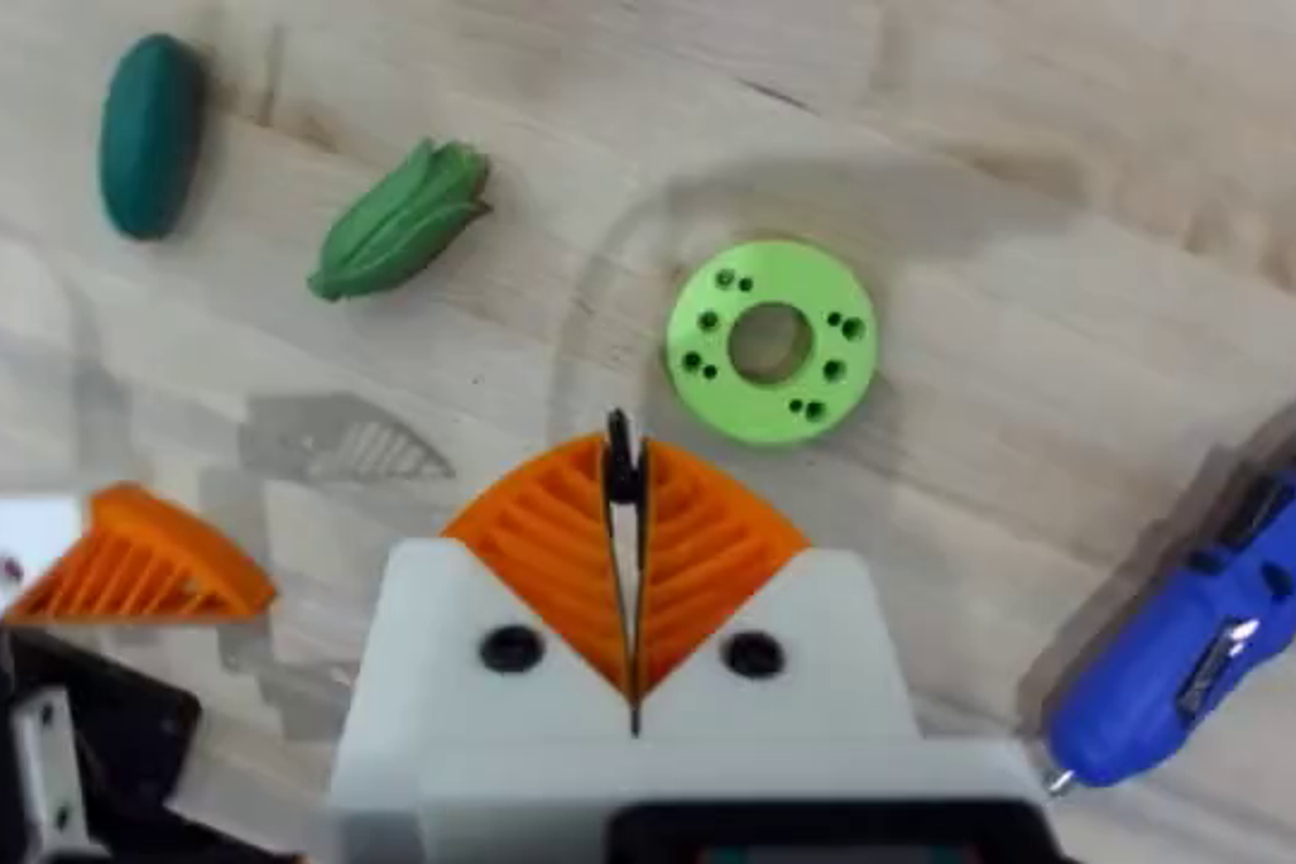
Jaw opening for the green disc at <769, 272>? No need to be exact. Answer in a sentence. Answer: Measured across, the green disc at <769, 272> comes to 9 centimetres.
